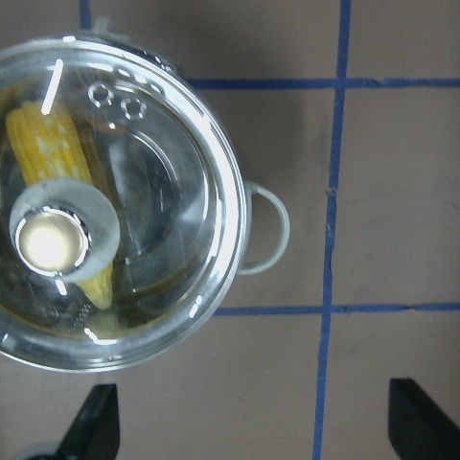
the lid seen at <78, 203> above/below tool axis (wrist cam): Up: 2.4 in.
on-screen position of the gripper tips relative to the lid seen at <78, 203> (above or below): Below.
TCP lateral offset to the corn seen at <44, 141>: Left: 5.8 in.
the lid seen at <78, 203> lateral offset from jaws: Left: 3.9 in.
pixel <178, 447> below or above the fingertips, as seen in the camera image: Below.
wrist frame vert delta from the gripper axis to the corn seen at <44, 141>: Up: 4.1 in.
